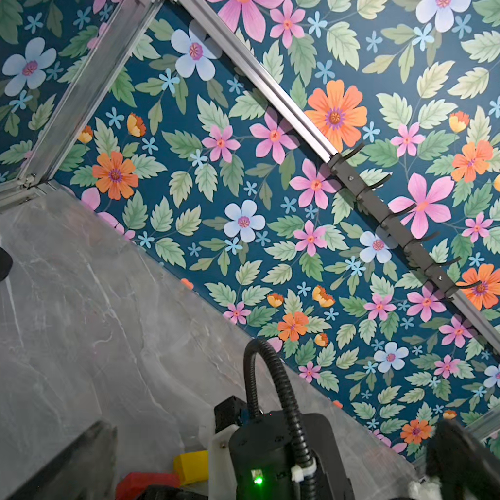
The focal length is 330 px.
Is the slanted yellow block at (191,464) on the gripper's right or left side? Answer in JSON.
Answer: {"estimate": "left"}
Along the approach vector, what's the offset from the TCP to the slanted yellow block at (191,464), in metres? Roughly is fine. Answer in JSON.
Answer: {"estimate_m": 0.19}
in gripper frame, up/down to the slanted yellow block at (191,464), in metres? Roughly is fine. Answer in JSON. Count down as positive.
Answer: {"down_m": 0.32}
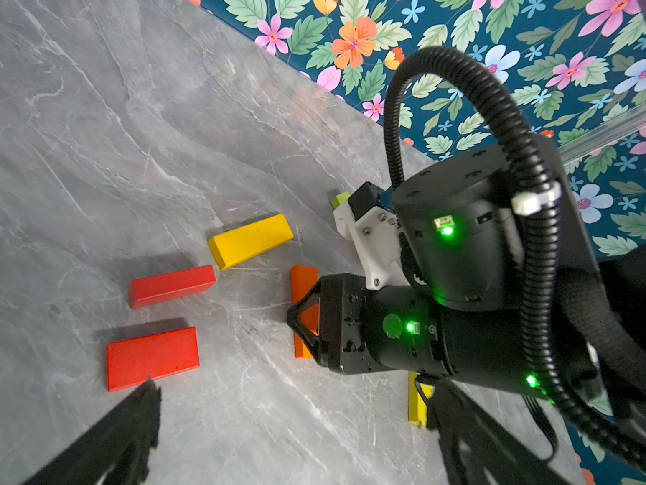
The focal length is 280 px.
Is the red block at (161,355) on the gripper's right or left side? Answer in JSON.
Answer: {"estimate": "left"}
Along the approach vector, what's the offset from the TCP to the slanted yellow block at (417,409), in metres? Roughly is fine. Answer in JSON.
Answer: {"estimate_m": 0.15}
in gripper frame, up/down to the slanted yellow block at (417,409), in metres? Roughly is fine. Answer in JSON. Count down as positive.
Answer: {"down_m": 0.23}
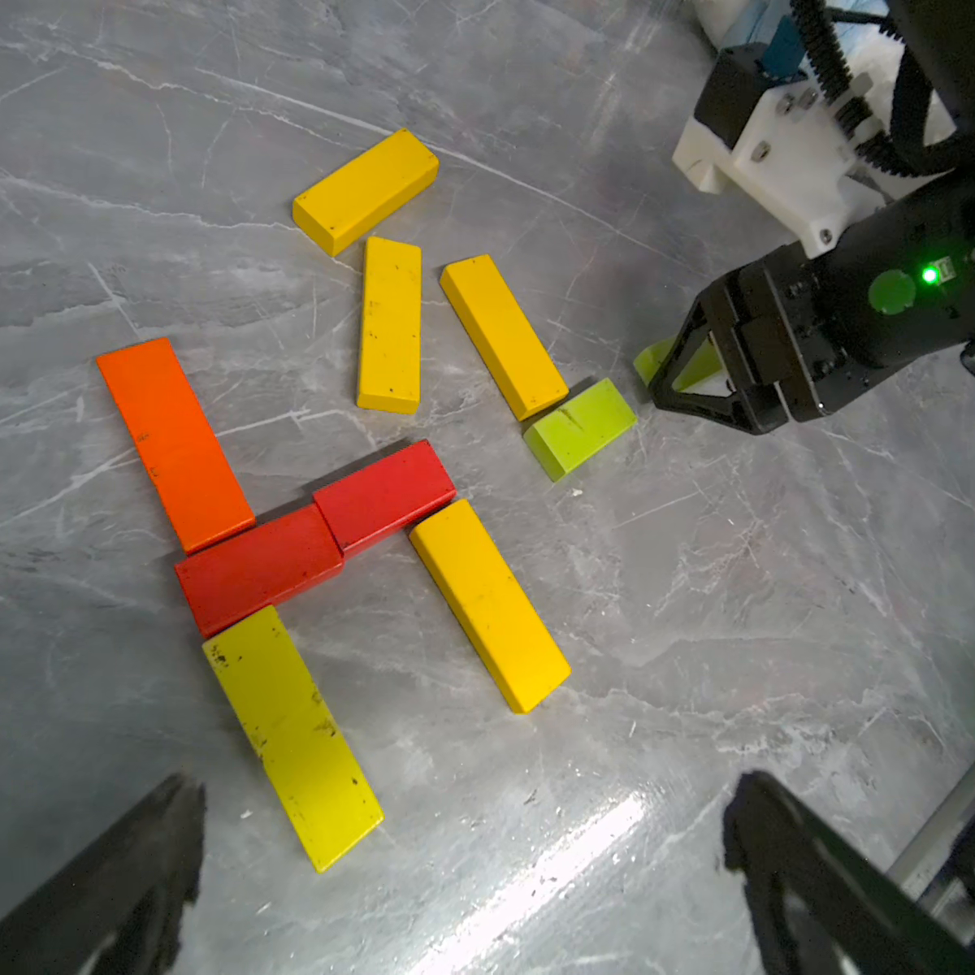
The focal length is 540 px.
Is the orange bar at (156,400) on the gripper's right or left side? Answer in JSON.
Answer: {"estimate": "left"}
Along the approach vector, what's the offset from the TCP to the orange bar at (156,400), in metres? Roughly is fine. Answer in JSON.
Answer: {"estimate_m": 0.16}
in gripper frame, up/down to the yellow bar at (361,194), in metres? Roughly is fine. Answer in JSON. Count down as positive.
Answer: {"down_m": -0.09}
